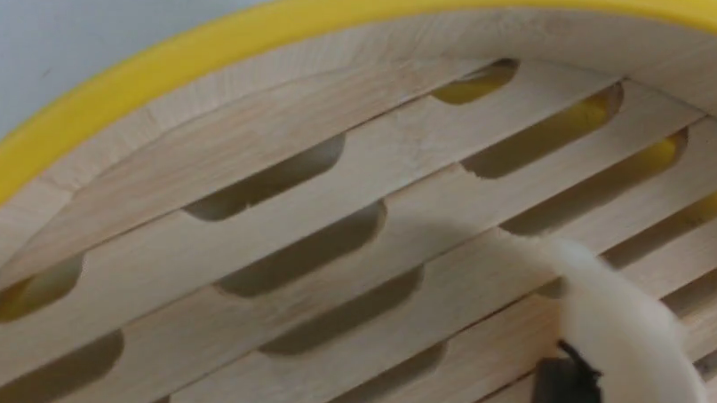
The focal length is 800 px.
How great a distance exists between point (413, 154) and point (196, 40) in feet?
0.149

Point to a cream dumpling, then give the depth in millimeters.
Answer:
(625, 331), 136 millimeters

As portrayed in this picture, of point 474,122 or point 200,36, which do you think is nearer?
point 200,36

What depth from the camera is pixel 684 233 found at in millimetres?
155

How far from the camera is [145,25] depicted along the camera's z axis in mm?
176

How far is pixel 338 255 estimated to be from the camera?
5.52 inches

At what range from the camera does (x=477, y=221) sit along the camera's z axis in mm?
144

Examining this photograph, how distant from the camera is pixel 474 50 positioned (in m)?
0.144

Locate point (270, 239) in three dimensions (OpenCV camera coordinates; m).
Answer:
(-0.015, 0.006, 0.138)

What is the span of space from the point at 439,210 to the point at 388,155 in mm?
13

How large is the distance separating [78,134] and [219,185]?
0.029 m

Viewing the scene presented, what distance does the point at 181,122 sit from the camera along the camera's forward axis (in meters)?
0.136

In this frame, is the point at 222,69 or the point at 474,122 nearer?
the point at 222,69

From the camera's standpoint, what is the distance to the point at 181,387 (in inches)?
5.25

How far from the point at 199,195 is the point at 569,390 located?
6.9 centimetres

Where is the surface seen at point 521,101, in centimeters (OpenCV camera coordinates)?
(3.0, -1.9, 14.9)

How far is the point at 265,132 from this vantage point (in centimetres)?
13.9

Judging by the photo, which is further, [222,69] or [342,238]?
[342,238]
